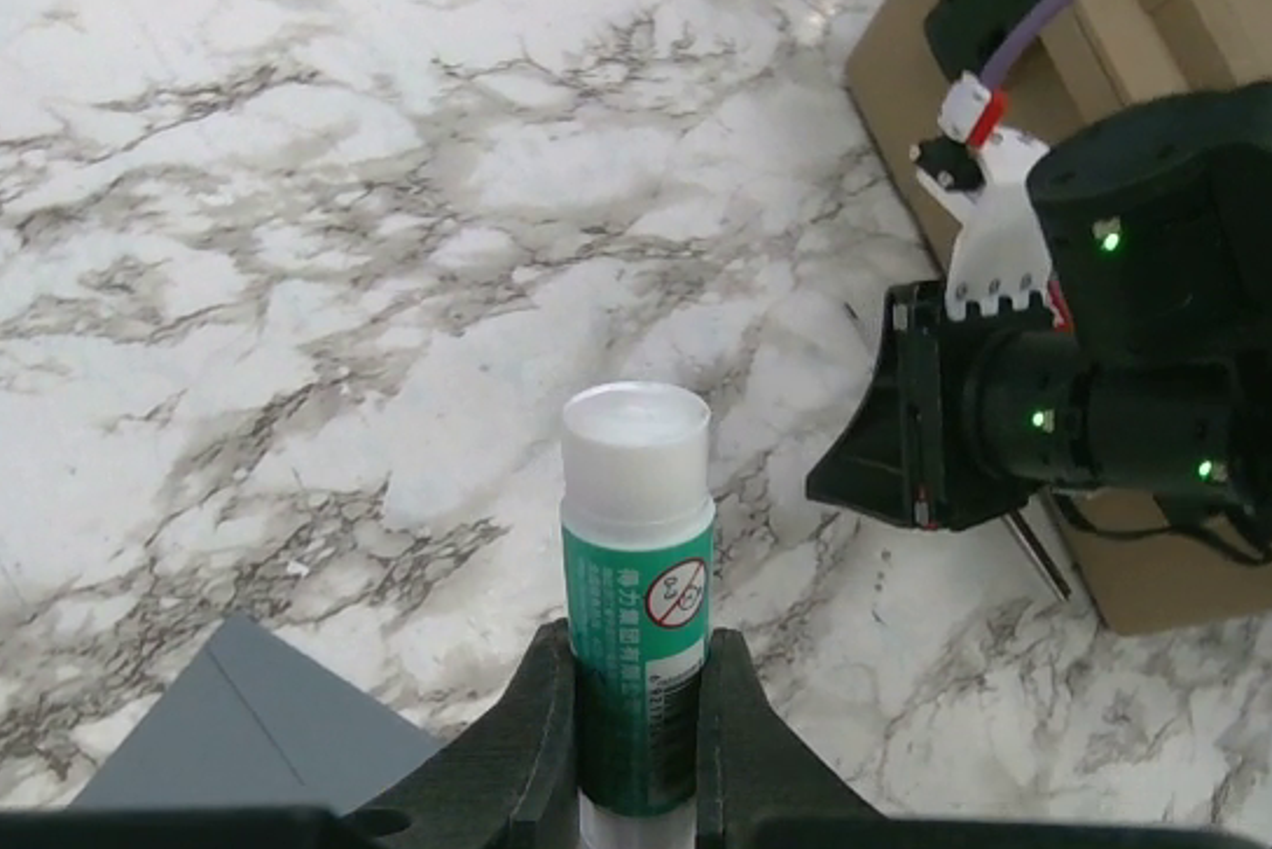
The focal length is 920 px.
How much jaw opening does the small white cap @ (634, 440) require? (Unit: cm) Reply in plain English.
To grasp the small white cap @ (634, 440), the gripper must open about 1.7 centimeters.
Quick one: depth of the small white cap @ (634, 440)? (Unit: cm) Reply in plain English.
From where the picture was taken, the small white cap @ (634, 440) is about 10.3 centimeters away.
